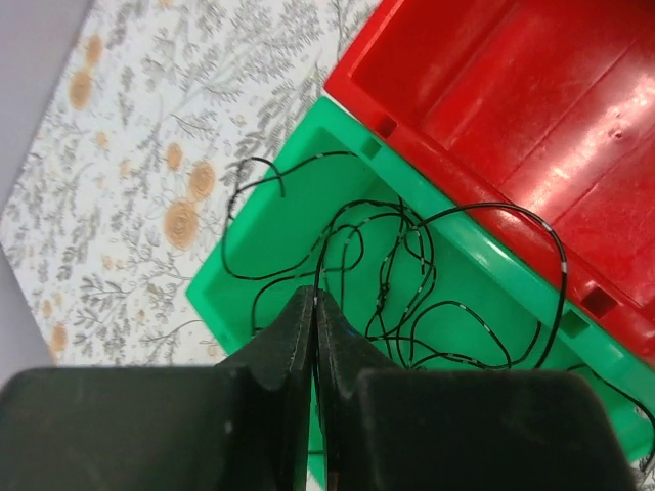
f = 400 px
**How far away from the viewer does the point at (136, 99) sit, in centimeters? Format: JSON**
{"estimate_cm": 35.0}

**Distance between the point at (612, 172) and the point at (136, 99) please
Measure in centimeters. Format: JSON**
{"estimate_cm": 35.3}

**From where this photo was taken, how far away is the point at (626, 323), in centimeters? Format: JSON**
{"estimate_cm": 11.2}

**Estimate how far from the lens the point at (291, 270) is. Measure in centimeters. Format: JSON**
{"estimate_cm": 21.5}

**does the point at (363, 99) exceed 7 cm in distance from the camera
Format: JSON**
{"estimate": true}

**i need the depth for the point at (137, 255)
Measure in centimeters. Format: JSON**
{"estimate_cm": 35.1}

